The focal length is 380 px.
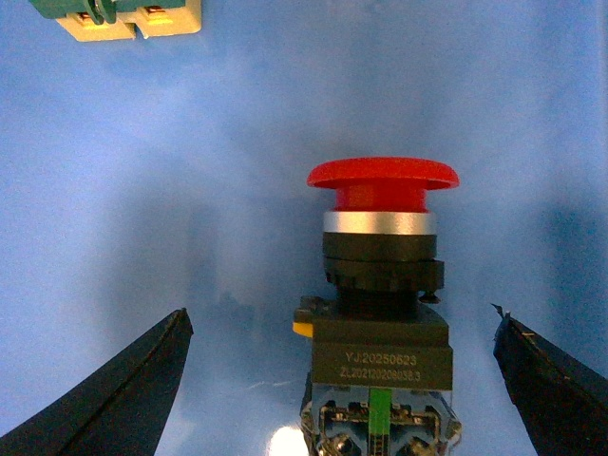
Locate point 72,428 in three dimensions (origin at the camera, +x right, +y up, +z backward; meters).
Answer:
(-0.038, -0.032, -0.062)

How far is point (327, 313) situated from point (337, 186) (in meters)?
0.031

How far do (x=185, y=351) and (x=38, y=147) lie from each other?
0.094 m

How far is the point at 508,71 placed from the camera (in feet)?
0.397

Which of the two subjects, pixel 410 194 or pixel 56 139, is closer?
pixel 410 194

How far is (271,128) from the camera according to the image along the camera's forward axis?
0.413ft

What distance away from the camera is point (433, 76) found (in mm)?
122

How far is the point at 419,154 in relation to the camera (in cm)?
12.1

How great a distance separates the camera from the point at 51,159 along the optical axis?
132 millimetres

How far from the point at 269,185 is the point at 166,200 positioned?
0.116ft

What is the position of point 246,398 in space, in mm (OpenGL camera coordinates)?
(-18, -53, -121)

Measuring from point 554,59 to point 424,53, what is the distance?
0.134 ft

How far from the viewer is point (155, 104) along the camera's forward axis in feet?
0.425

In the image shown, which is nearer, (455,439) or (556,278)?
(455,439)

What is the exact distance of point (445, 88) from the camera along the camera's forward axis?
0.122 meters

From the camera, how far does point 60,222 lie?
13.0 centimetres

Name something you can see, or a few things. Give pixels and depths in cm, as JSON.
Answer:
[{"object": "button", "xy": [380, 286], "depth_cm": 8.6}, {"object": "green terminal block", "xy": [119, 14], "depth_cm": 11.5}, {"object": "blue tray", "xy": [143, 190], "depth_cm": 12.8}]
